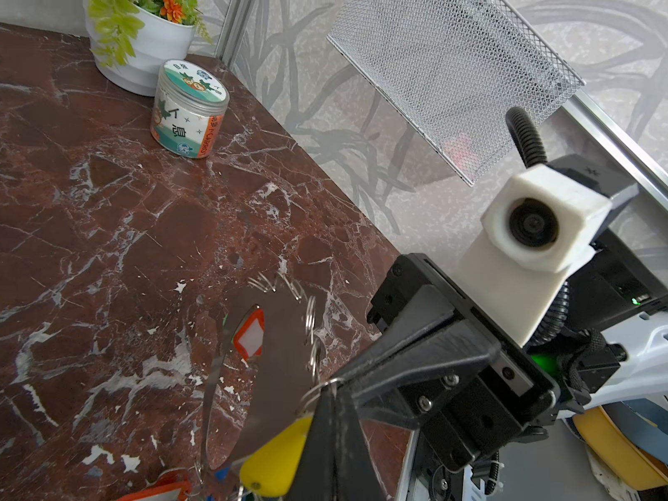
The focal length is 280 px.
For pixel column 108, row 84 and pixel column 84, row 154, which is farther from the camera? -> pixel column 108, row 84
Measure the straight-line distance from pixel column 0, row 110 to pixel column 108, row 84. In inches, please. A rough figure will do. Number only. -> 5
what is distance of pixel column 658, row 139 to the camera
In inches, please. A rough figure will do. Number only. -> 17
